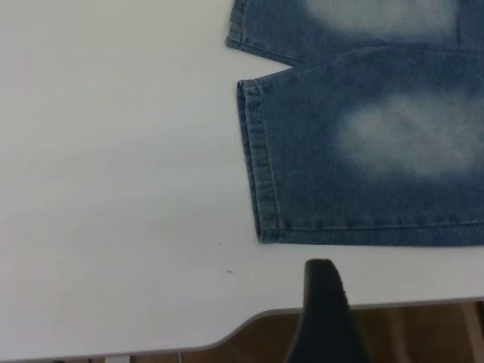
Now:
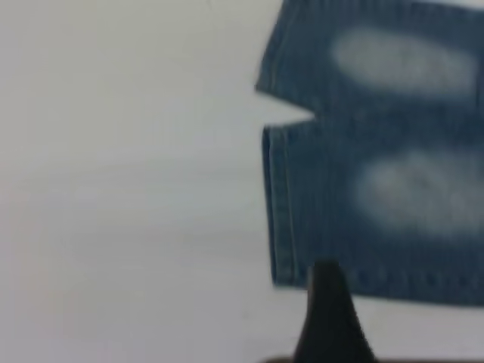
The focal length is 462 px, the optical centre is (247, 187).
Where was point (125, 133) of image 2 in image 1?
[95, 100]
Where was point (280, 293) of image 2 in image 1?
[266, 248]
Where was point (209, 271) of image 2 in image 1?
[192, 233]
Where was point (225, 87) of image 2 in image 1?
[195, 44]
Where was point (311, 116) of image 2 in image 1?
[286, 67]
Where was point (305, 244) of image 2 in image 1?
[289, 198]
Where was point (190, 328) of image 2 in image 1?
[177, 291]
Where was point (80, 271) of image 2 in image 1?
[59, 243]
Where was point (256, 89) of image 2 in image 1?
[227, 45]
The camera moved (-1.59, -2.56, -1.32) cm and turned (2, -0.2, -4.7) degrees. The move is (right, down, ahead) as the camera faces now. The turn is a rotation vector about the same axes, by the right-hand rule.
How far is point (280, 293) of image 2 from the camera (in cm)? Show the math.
Same point in image 1: (266, 248)
Lens distortion: small
Without the rotation = (266, 248) rotated by (-2, 0.2, 4.7) degrees = (262, 266)
Shift in y = 266 - 293 = -27 px
Pixels from centre = 266 - 187 = 79 px
Depth = (focal length · move down - pixels from centre · move ahead) / shift = (462 · (-2.56) - 79 · (-1.32)) / (-27) = (-1182.72 - (-104.28)) / (-27) = -1078.44 / (-27) = 39.9 cm
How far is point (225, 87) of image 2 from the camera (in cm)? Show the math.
Same point in image 1: (195, 44)
Lens distortion: small
Without the rotation = (195, 44) rotated by (-2, 0.2, 4.7) degrees = (208, 58)
Shift in y = 58 - 87 = -29 px
Pixels from centre = 58 - 187 = -129 px
Depth = (focal length · move down - pixels from centre · move ahead) / shift = (462 · (-2.56) - (-129) · (-1.32)) / (-29) = (-1182.72 - 170.28) / (-29) = -1353 / (-29) = 46.7 cm
